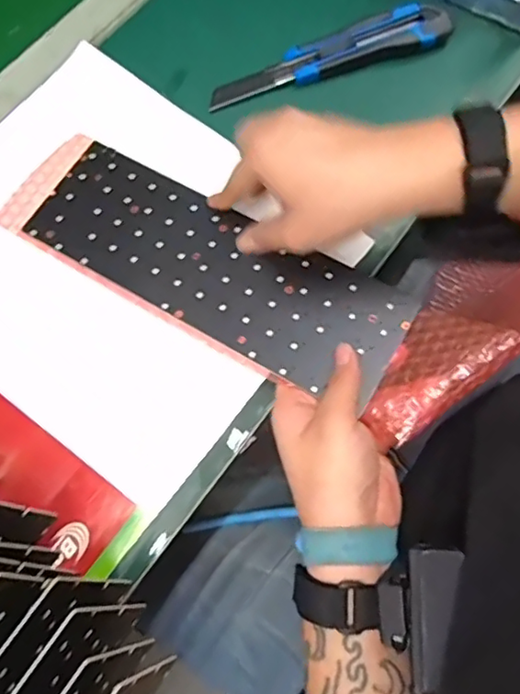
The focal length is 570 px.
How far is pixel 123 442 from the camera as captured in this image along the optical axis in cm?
39.3

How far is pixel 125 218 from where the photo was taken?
42.6 cm

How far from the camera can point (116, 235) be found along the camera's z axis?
423 mm

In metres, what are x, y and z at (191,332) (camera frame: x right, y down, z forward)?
(-0.047, -0.010, 0.396)

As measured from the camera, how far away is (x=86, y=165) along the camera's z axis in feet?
1.452

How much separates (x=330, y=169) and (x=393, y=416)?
15.9 centimetres

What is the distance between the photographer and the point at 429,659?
29.4 centimetres

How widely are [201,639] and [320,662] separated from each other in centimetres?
22.7

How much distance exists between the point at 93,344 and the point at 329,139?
21.4 centimetres

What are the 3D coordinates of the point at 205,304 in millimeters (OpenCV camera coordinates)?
(-38, -30, 401)

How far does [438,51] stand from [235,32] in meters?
0.176

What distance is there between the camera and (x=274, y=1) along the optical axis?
0.490m

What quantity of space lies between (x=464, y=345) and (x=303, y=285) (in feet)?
0.376

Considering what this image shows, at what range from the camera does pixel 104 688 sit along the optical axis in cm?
29.6

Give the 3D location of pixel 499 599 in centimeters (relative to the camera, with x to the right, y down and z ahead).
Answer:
(9.9, 10.5, 24.0)

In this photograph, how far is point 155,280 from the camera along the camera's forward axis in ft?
1.343

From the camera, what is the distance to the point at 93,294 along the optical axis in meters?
0.413

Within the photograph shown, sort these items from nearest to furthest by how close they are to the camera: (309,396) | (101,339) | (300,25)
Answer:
(309,396), (101,339), (300,25)

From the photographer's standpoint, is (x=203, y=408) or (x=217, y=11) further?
(x=217, y=11)

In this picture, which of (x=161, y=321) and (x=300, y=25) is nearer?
(x=161, y=321)

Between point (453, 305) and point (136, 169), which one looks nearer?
point (136, 169)

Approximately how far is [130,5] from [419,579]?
0.496 m

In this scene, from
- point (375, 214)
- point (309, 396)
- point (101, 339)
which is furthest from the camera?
point (101, 339)
